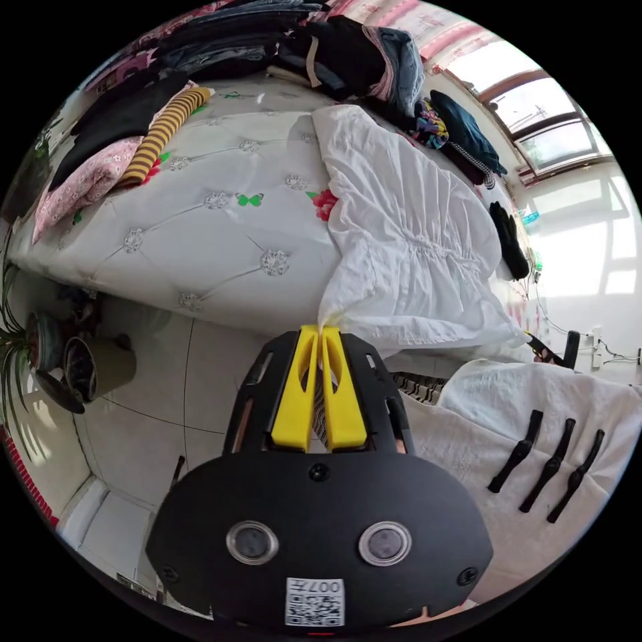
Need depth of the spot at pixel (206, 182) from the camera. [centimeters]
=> approximately 16.7 centimeters
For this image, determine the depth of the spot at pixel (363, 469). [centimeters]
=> approximately 4.7 centimeters
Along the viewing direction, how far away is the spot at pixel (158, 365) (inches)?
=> approximately 27.7 inches
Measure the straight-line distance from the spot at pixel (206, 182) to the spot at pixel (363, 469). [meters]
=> approximately 0.299 meters
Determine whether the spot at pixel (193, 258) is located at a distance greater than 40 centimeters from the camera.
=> no
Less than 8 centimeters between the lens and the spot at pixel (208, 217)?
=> no
